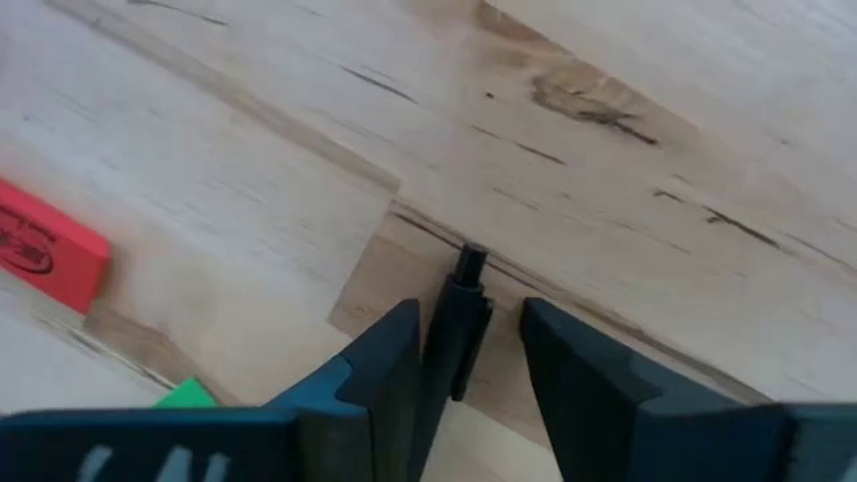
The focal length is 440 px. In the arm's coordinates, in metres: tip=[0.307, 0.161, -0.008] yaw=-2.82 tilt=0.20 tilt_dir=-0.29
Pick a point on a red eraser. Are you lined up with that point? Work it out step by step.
Red eraser: at (48, 251)
Where the gripper would land: (479, 316)
Error right in the image: about -0.117 m
Error up in the image: about 0.014 m
Image right, in the arm's axes = (cos(yaw), sin(yaw)) = (cos(-2.82), sin(-2.82)) = (-0.949, -0.316)
Image up, in the arm's axes = (-sin(yaw), cos(yaw)) = (0.316, -0.949)
Move = error right * image right + error up * image up = -0.117 * (-0.949, -0.316) + 0.014 * (0.316, -0.949) = (0.115, 0.024) m
Goal = tip + move = (0.307, 0.161) + (0.115, 0.024) = (0.422, 0.185) m
Length of the move = sqrt(0.115^2 + 0.024^2) = 0.117 m
Lined up (within 0.02 m)? 0.117 >= 0.02, so no
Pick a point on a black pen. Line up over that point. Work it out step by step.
Black pen: at (461, 322)
Where the gripper would land: (479, 316)
Error right in the image: about -0.004 m
Error up in the image: about -0.001 m
Image right, in the arm's axes = (cos(yaw), sin(yaw)) = (cos(-2.82), sin(-2.82)) = (-0.949, -0.316)
Image up, in the arm's axes = (-sin(yaw), cos(yaw)) = (0.316, -0.949)
Move = error right * image right + error up * image up = -0.004 * (-0.949, -0.316) + (-0.001) * (0.316, -0.949) = (0.003, 0.002) m
Goal = tip + move = (0.307, 0.161) + (0.003, 0.002) = (0.310, 0.163) m
Length of the move = sqrt(0.003^2 + 0.002^2) = 0.004 m
Lined up to begin with (within 0.02 m)? 0.004 < 0.02, so yes
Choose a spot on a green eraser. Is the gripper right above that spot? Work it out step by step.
Green eraser: at (188, 394)
Where the gripper would land: (479, 316)
Error right in the image: about -0.083 m
Error up in the image: about -0.028 m
Image right, in the arm's axes = (cos(yaw), sin(yaw)) = (cos(-2.82), sin(-2.82)) = (-0.949, -0.316)
Image up, in the arm's axes = (-sin(yaw), cos(yaw)) = (0.316, -0.949)
Move = error right * image right + error up * image up = -0.083 * (-0.949, -0.316) + (-0.028) * (0.316, -0.949) = (0.070, 0.053) m
Goal = tip + move = (0.307, 0.161) + (0.070, 0.053) = (0.377, 0.214) m
Length of the move = sqrt(0.070^2 + 0.053^2) = 0.088 m
Lined up (within 0.02 m)? 0.088 >= 0.02, so no
